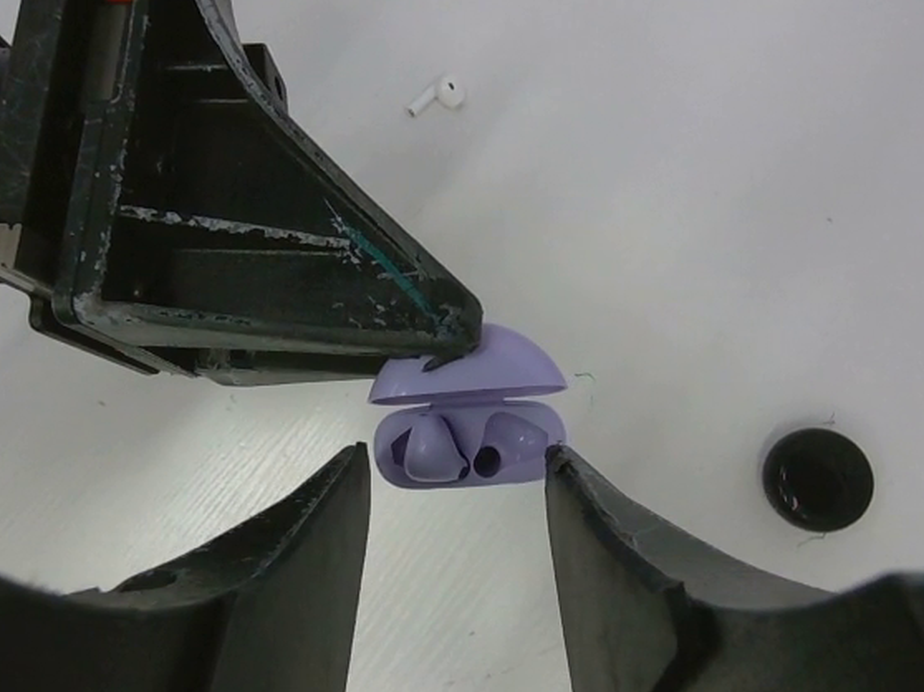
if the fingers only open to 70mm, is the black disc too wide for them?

no

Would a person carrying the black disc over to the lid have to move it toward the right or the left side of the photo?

left

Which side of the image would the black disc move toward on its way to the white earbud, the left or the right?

left

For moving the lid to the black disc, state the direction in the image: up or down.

down

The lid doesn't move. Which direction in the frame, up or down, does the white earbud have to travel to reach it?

down

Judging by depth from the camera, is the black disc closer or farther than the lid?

farther

